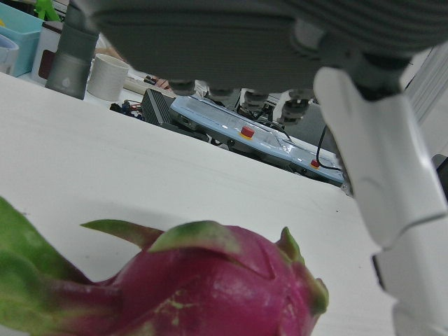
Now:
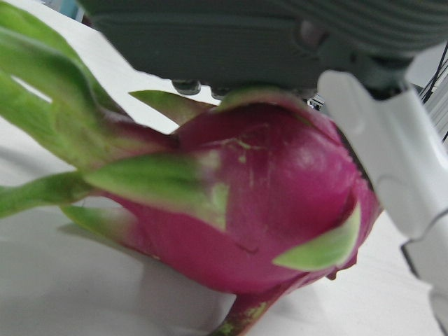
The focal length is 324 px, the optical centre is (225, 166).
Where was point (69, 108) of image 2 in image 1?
[14, 301]
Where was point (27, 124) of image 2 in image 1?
out of view
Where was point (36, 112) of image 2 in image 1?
out of view
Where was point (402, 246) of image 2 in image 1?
on the gripper
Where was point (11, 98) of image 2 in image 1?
out of view
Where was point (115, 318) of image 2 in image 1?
out of view
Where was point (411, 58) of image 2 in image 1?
on the gripper
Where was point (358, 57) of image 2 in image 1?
on the gripper
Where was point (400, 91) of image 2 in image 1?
on the gripper
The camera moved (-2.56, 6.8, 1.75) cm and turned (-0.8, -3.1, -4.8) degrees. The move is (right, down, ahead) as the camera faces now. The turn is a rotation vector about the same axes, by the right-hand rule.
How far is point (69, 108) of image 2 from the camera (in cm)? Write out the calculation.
In image 1: (14, 301)
Lens distortion: small
With the camera's turn undone = (14, 301) rotated by (0.8, 3.1, 4.8) degrees = (29, 275)
Shift in y = 275 − 108 = 167 px
Pixels from centre = 275 − 166 = 109 px
Depth = (focal length × move down − pixels from centre × move ahead) / shift = (324 × 6.8 − 109 × 1.75) / 167 = (2203.2 − 190.75) / 167 = 2012.45 / 167 = 12.1 cm
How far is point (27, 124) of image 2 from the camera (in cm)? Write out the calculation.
In image 1: out of view, so can't triangulate
Estimated depth ≈ 12.8 cm
